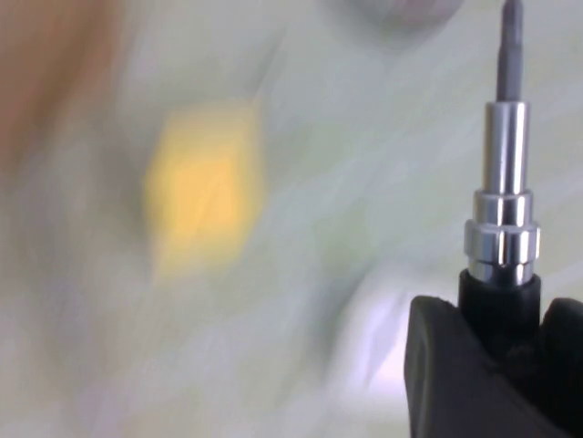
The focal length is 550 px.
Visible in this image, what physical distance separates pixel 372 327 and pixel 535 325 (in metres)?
0.154

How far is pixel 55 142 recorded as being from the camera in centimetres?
23.3

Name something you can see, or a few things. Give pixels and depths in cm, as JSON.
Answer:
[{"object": "screwdriver", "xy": [506, 182], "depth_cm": 10.5}]

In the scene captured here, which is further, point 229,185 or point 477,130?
point 477,130

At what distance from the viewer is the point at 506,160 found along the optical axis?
0.104m

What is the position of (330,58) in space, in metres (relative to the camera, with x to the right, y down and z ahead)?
(0.020, -0.081, 0.260)

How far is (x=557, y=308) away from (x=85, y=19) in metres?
0.201

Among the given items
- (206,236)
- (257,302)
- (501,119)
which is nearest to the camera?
(501,119)

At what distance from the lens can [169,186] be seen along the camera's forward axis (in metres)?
0.205

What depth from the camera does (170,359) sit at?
0.781 feet

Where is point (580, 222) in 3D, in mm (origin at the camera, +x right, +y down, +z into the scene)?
(150, -5, 286)

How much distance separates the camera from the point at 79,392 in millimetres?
230

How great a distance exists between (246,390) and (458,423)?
18.9 centimetres

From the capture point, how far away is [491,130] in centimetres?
10.6

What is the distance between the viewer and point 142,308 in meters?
0.238

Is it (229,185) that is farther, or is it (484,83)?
(484,83)

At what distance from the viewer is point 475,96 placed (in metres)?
0.277

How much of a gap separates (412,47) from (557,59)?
81mm
